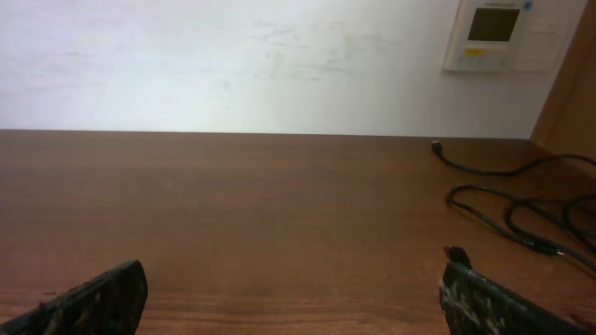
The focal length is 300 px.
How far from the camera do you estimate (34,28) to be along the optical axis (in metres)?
0.513

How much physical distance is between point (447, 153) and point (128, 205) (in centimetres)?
55.3

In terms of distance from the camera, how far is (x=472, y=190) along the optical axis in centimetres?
46.9

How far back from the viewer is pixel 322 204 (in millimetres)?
420

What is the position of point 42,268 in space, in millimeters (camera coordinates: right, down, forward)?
(-257, 103, 304)

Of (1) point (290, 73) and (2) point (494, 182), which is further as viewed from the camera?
(1) point (290, 73)

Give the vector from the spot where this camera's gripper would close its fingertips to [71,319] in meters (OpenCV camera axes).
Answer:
(-0.048, -0.002, -0.030)

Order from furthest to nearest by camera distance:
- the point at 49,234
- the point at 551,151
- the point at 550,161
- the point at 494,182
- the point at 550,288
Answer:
1. the point at 551,151
2. the point at 550,161
3. the point at 494,182
4. the point at 49,234
5. the point at 550,288

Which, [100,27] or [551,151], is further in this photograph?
[551,151]

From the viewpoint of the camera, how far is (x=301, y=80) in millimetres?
582

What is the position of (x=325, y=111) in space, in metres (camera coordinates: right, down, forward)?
(0.061, -0.114, 0.616)

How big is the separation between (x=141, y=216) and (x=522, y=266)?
17.89 inches

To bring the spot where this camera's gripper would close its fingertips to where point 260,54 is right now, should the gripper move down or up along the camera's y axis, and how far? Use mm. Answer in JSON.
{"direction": "up", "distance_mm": 242}

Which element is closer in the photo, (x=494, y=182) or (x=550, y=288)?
(x=550, y=288)

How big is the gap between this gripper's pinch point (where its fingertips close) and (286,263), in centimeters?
23.9

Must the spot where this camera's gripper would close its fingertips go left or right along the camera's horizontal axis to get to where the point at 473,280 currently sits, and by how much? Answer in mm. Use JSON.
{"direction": "right", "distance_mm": 47}

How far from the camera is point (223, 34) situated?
0.535 metres

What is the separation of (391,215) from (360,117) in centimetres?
27.8

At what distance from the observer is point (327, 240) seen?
35.7 cm

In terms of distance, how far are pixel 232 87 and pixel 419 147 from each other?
38.7 cm

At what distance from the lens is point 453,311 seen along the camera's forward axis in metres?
0.088

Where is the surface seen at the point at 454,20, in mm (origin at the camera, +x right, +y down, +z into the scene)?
(289, -265, 543)

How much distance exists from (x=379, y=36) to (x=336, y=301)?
1.526 feet

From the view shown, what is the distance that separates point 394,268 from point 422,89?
1.356 feet

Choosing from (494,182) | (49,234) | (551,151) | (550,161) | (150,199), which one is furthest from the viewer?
(551,151)

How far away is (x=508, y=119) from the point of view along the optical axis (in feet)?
2.123

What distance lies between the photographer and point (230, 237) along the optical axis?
355 millimetres
